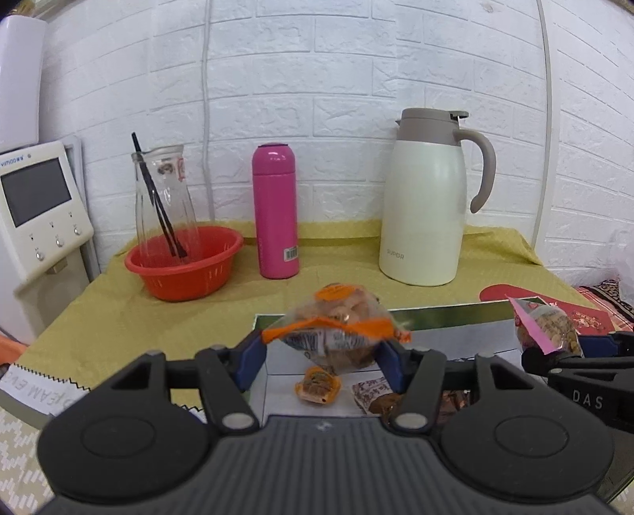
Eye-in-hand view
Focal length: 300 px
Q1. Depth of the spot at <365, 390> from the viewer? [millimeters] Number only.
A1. 208

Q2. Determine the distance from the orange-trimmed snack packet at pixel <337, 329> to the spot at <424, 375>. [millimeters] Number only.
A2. 50

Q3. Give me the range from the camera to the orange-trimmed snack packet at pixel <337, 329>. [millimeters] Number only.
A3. 124

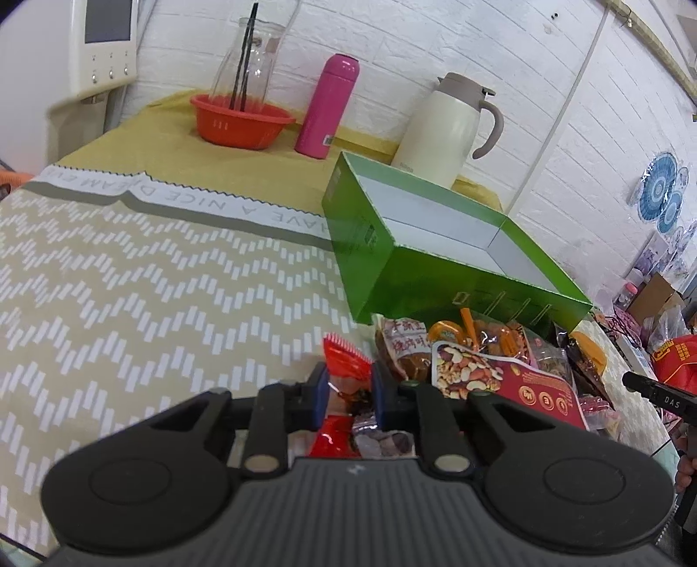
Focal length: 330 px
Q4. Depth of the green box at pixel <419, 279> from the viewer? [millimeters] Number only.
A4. 221

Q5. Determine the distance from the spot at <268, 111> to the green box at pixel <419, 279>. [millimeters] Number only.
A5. 488

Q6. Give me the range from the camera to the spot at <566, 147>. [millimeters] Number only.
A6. 693

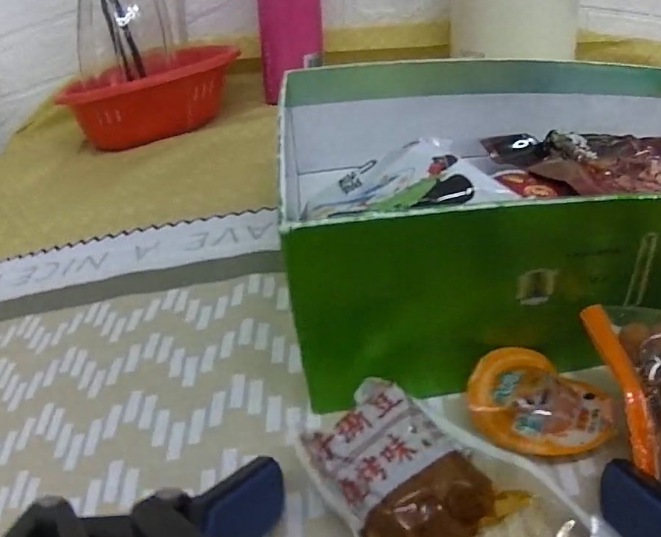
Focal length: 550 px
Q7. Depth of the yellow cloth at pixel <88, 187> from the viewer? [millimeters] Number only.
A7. 400

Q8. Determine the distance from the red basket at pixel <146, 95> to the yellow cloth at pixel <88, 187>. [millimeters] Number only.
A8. 94

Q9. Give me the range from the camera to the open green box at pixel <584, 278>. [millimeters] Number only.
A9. 158

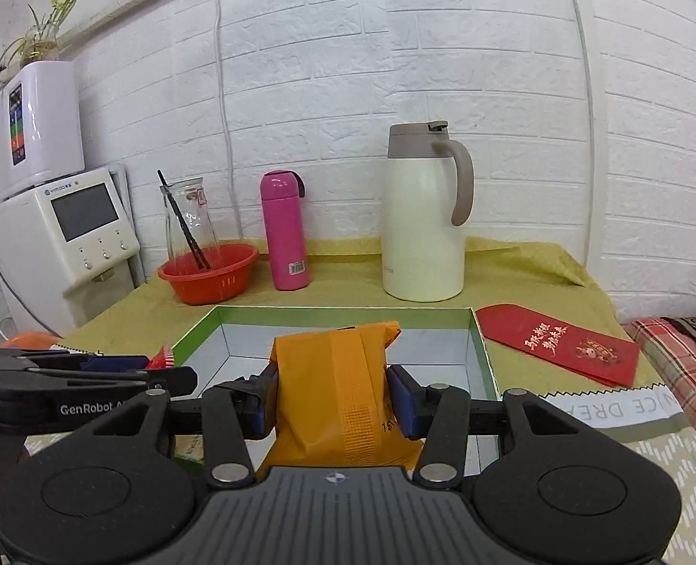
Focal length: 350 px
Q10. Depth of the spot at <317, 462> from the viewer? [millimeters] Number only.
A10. 106

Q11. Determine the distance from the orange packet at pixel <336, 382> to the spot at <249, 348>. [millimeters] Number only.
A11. 298

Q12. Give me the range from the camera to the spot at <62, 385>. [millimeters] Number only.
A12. 109

